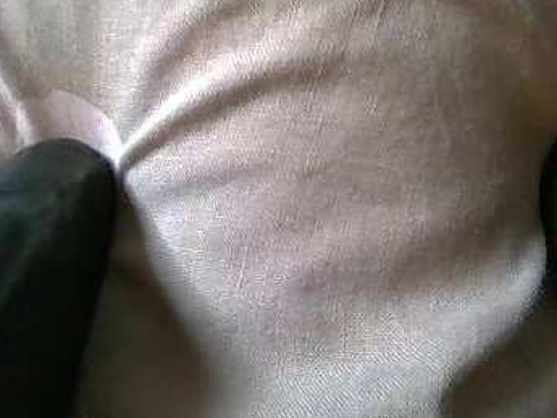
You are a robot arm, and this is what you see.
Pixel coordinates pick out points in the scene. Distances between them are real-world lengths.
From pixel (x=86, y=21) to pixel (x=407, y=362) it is 6 cm.
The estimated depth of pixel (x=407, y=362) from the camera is 8 cm.
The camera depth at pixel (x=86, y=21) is 9 cm.
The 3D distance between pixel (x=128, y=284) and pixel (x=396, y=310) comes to 4 cm.
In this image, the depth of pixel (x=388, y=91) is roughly 8 cm.
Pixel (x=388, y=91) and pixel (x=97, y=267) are 4 cm apart.
